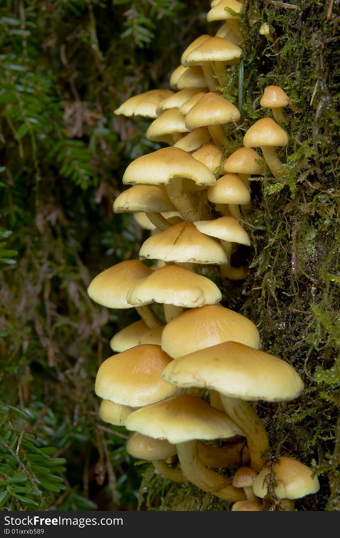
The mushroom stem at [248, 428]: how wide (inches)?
0.3 inches
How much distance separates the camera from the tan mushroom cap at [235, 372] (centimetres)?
26.1 centimetres
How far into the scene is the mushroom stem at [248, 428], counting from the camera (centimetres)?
30.1 centimetres
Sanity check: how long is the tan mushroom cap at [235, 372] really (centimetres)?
5.0 centimetres
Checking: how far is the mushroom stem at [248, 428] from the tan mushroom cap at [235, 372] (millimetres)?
51 millimetres
